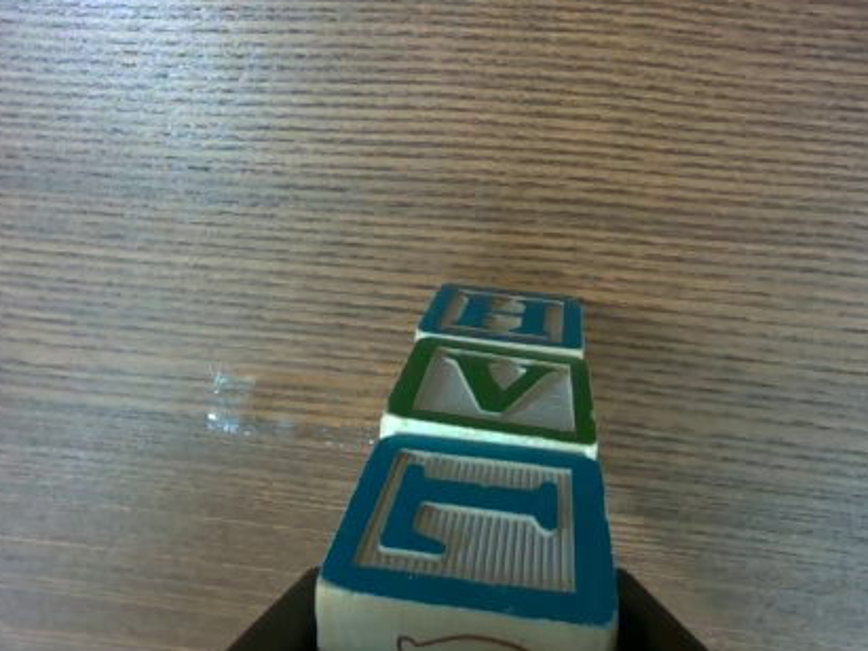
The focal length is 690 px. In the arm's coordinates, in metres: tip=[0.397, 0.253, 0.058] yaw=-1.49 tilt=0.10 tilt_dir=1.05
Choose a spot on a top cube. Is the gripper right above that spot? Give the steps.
Top cube: pixel (524, 320)
Going straight down, the gripper lands at: (494, 395)
Offset right in the image ≈ 0.006 m
Offset up in the image ≈ 0.026 m
Image right, in the arm's axes = (cos(yaw), sin(yaw)) = (cos(-1.49), sin(-1.49)) = (0.081, -0.997)
Image up, in the arm's axes = (-sin(yaw), cos(yaw)) = (0.997, 0.081)
Move = offset right · image right + offset up · image up = 0.006 · (0.081, -0.997) + 0.026 · (0.997, 0.081) = (0.026, -0.004) m
Goal = tip + move = (0.397, 0.253) + (0.026, -0.004) = (0.423, 0.249) m
Length of the move = √(0.026² + (-0.004)²) = 0.026 m
Lined up (within 0.02 m)? 0.026 ≥ 0.02, so no
